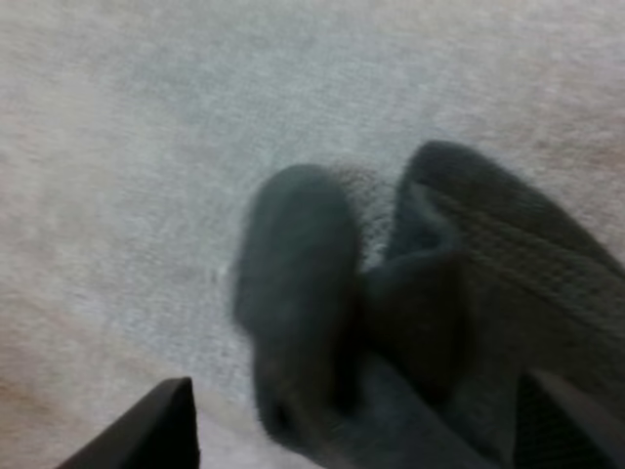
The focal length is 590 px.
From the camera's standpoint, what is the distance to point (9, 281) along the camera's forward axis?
1.243 feet

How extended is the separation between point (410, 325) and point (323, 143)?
4.55 inches

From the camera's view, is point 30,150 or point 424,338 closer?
point 424,338

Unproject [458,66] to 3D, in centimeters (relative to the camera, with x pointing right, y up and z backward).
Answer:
(7.1, 9.1, -30.7)

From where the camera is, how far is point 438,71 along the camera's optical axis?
12.22 inches

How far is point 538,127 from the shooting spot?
0.29 meters

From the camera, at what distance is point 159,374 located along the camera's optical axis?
0.34m

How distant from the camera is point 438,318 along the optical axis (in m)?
0.27

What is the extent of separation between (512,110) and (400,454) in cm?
17.2

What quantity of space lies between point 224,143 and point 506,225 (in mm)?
164

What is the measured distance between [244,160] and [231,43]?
0.07m

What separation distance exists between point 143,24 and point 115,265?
0.493 feet

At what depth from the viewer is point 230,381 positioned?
0.33 metres

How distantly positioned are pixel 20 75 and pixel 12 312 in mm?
156

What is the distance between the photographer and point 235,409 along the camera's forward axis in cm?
32.3

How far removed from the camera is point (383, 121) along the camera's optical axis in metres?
0.32

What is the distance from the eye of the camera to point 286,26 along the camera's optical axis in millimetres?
342

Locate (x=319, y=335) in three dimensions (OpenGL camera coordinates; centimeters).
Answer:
(0.0, -4.2, -27.3)

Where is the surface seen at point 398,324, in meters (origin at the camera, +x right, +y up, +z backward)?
(0.036, -0.037, -0.269)
